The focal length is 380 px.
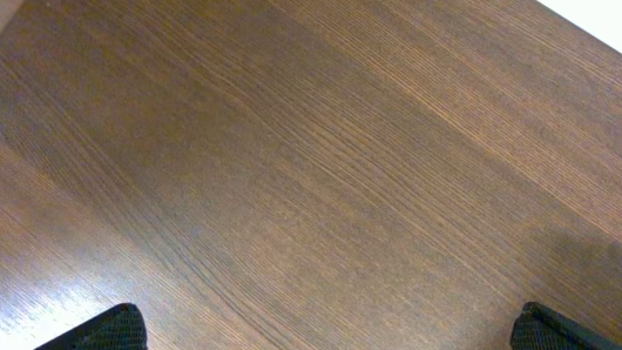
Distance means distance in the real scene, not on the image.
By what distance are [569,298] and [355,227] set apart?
209mm

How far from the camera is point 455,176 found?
355 mm

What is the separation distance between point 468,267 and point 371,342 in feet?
0.378

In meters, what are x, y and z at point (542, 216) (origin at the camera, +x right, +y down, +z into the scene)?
(0.217, 0.039, 0.340)

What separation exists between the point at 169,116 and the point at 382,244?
0.248m

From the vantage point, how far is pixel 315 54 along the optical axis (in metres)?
0.385

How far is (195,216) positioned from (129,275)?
0.088 meters

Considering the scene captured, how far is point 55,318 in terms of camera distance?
0.391 meters

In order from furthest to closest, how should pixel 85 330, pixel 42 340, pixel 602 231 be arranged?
pixel 42 340 > pixel 602 231 > pixel 85 330

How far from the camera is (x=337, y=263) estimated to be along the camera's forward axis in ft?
1.182

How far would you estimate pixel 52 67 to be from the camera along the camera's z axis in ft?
1.379

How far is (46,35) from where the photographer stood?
16.73 inches

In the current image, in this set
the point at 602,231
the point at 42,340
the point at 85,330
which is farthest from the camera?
the point at 42,340

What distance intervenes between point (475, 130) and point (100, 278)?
39.7cm

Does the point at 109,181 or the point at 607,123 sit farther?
the point at 109,181

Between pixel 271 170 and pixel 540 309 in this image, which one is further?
pixel 271 170

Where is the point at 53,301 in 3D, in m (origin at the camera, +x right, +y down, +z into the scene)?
(-0.258, 0.127, 0.393)

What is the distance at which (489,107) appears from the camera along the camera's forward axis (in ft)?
1.172

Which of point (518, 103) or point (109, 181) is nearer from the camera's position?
point (518, 103)

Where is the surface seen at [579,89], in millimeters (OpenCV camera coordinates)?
(257, -82, 348)

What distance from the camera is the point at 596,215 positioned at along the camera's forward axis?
13.16 inches

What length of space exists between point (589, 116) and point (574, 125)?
16mm

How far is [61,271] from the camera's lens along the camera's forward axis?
15.56 inches
